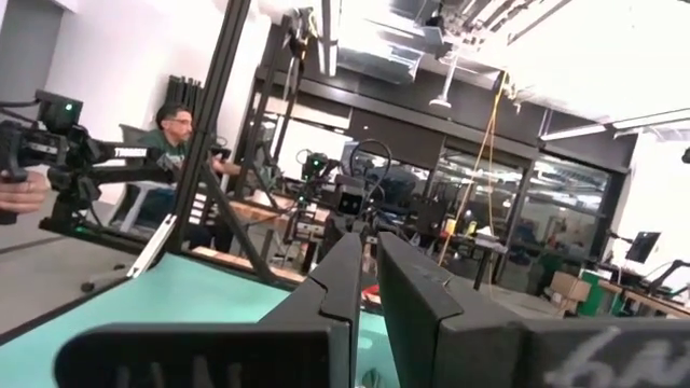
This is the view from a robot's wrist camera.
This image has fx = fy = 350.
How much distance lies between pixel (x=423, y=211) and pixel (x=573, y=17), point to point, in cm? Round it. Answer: Somewhere around 210 cm.
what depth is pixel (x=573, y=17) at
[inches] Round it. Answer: Approximately 106 in.
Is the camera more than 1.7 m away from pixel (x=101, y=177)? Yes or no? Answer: No
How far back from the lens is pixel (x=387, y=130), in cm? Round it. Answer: I'd estimate 423 cm.
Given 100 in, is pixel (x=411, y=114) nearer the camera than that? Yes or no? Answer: No
